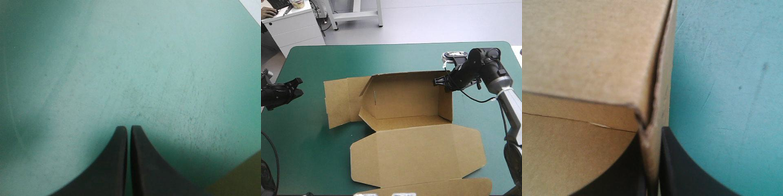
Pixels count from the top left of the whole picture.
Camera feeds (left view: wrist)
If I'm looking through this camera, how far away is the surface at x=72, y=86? around 265 mm
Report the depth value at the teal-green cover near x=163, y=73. around 355 mm
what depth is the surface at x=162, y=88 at around 350 mm
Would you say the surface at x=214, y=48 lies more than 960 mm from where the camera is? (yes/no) no
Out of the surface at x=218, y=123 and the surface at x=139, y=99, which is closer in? the surface at x=139, y=99
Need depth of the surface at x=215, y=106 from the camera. around 422 mm
